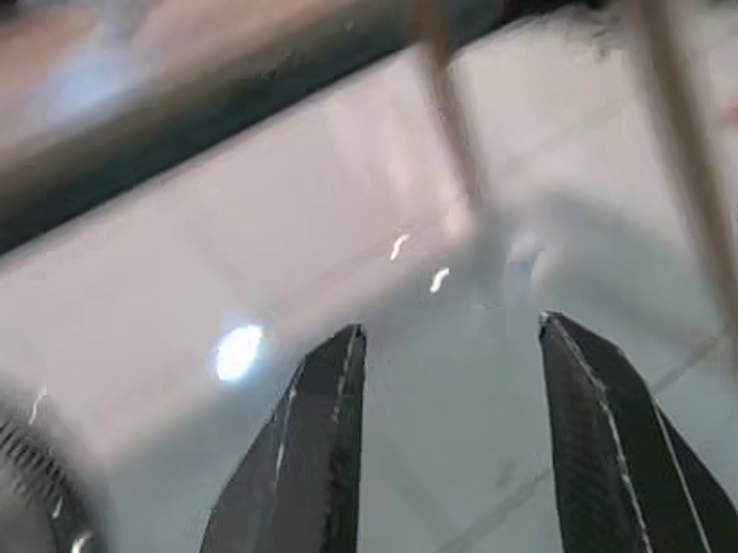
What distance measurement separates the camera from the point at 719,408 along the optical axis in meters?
0.91

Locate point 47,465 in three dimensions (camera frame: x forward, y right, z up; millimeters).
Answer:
(668, -286, -168)

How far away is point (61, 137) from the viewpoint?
403mm

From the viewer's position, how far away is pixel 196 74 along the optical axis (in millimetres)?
416

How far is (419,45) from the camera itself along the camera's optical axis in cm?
112.0

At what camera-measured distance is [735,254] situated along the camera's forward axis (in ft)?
2.64

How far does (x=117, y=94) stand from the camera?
1.366ft

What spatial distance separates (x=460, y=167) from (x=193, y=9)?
0.87 metres

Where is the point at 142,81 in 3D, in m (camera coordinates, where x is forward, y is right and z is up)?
(0.418, -0.129, 0.112)

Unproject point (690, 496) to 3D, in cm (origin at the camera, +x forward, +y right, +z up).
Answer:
(7.3, 3.2, -2.2)

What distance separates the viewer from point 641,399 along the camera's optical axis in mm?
83

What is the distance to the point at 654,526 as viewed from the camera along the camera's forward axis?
6.9 cm

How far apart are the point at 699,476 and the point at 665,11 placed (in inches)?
26.49

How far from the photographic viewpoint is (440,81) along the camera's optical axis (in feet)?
3.76
